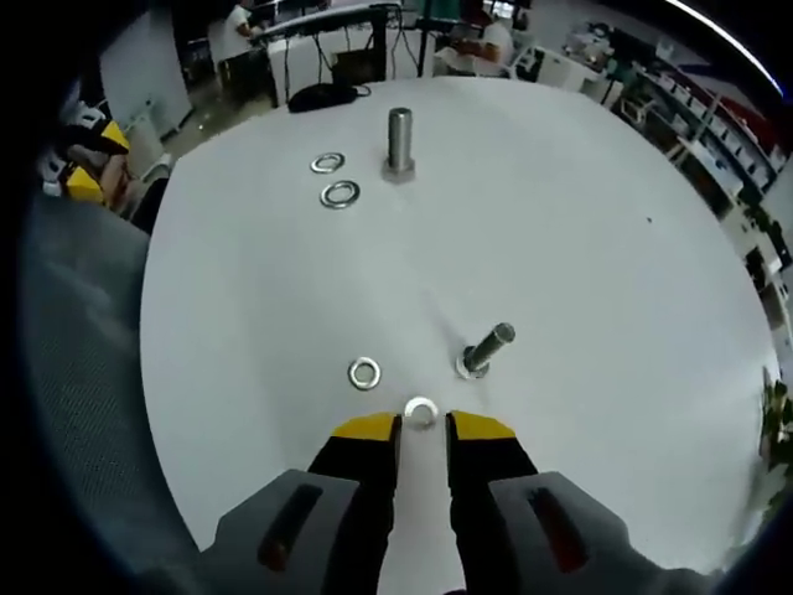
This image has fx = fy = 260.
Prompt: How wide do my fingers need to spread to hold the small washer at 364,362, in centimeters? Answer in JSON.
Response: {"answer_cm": 1.9}

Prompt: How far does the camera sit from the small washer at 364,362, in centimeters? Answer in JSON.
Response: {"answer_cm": 14.7}

